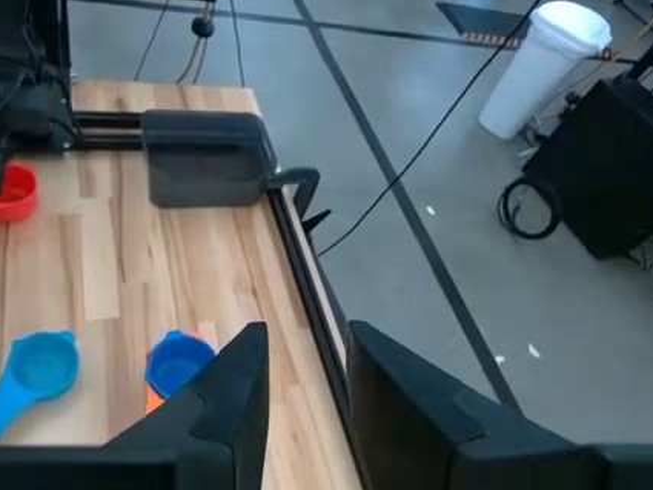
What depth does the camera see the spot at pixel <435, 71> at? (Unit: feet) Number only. 11
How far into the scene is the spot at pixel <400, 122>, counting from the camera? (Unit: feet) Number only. 9
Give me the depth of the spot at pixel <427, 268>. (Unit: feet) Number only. 7
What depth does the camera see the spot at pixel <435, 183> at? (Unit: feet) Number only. 8
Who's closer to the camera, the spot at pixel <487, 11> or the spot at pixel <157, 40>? spot at pixel <157, 40>
